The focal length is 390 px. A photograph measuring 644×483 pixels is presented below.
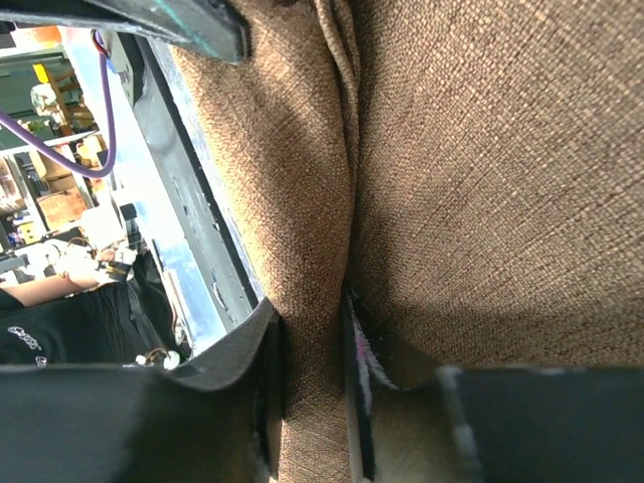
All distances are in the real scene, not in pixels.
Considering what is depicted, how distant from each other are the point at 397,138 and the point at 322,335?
0.196 ft

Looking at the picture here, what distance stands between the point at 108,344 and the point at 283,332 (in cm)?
104.4

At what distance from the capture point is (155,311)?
1018mm

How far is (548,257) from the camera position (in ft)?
0.243

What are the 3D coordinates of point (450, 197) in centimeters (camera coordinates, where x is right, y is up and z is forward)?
(2.9, 1.0, 8.9)

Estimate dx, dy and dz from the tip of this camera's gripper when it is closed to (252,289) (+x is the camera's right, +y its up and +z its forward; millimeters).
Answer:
(-45, -12, 122)

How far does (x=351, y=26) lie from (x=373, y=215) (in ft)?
0.163

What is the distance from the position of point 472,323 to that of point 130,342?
1.089 meters

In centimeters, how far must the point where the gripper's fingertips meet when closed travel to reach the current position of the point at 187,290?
39.3

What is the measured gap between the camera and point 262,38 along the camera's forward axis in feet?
0.300

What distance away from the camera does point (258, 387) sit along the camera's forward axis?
8.9 centimetres

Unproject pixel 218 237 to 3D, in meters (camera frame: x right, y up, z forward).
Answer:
(-0.074, 0.003, 0.287)

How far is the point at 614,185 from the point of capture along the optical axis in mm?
61

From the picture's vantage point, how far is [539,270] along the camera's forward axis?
0.077 meters

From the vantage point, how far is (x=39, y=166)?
257.7 cm

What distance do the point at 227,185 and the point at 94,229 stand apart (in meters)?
0.952

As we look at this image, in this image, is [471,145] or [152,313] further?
[152,313]

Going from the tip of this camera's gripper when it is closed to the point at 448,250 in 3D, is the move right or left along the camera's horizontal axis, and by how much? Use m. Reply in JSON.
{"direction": "right", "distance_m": 0.033}

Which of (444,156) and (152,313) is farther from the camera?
(152,313)

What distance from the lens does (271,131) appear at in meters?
0.099

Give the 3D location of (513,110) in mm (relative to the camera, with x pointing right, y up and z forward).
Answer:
(35, 24, 70)

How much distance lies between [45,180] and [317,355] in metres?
3.082

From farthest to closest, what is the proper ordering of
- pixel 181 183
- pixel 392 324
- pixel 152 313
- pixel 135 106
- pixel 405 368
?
pixel 152 313 > pixel 135 106 > pixel 181 183 > pixel 392 324 > pixel 405 368

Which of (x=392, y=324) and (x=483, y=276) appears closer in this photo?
(x=483, y=276)

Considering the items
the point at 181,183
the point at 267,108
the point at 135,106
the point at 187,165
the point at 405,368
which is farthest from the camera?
the point at 135,106

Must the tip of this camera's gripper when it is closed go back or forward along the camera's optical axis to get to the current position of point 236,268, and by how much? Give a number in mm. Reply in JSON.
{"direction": "forward", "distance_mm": 132}

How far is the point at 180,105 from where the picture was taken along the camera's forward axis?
0.833ft
